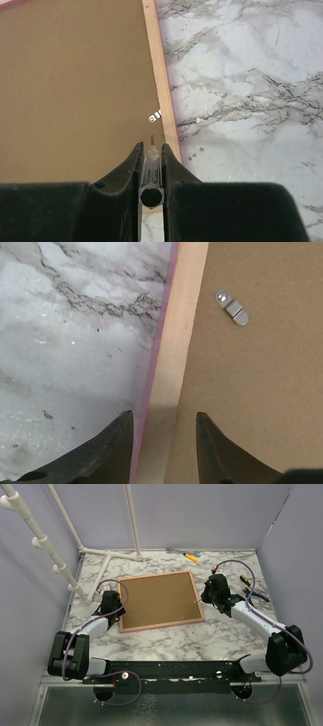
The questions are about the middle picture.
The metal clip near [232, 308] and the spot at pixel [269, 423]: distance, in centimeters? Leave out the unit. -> 7
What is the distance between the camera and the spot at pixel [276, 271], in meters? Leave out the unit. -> 0.17
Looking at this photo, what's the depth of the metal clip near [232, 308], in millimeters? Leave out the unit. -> 164
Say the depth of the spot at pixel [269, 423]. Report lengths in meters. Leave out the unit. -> 0.18
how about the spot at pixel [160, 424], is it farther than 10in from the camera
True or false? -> false
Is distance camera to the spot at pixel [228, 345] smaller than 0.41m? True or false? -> true
